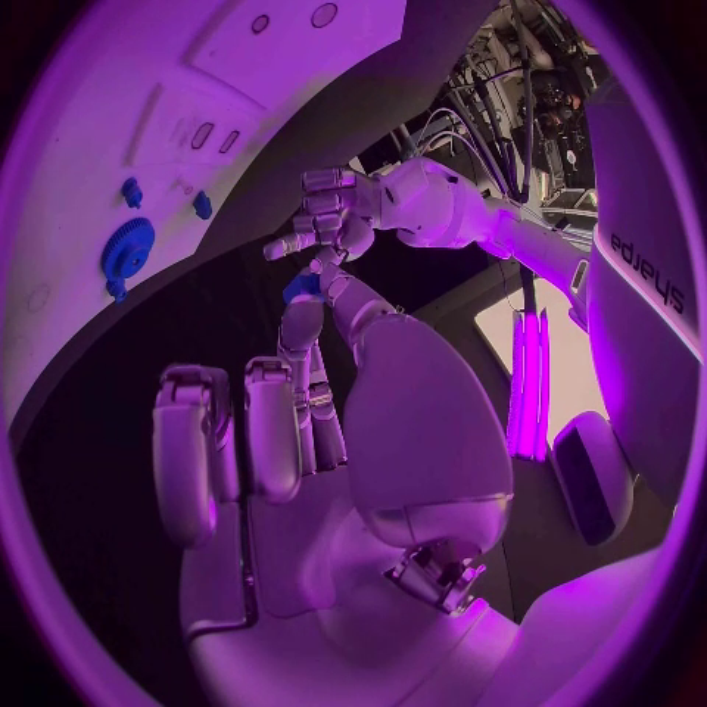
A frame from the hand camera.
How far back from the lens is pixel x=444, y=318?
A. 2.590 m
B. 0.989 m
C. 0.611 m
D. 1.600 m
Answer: A
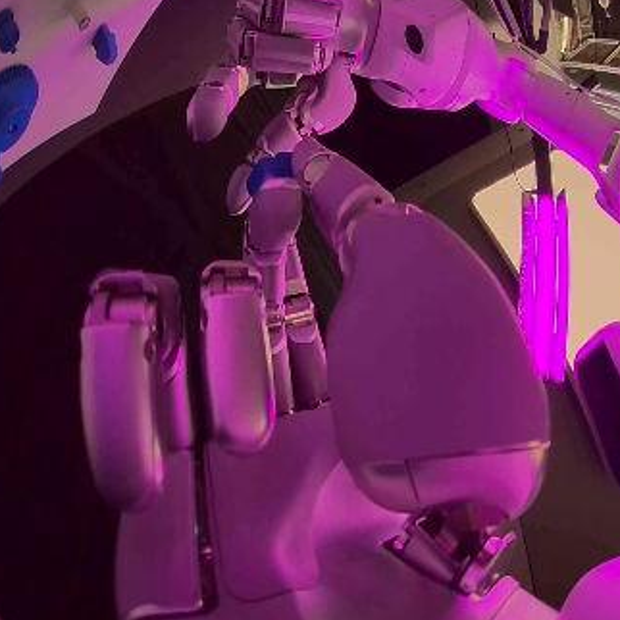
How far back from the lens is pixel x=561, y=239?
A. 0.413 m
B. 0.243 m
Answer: A
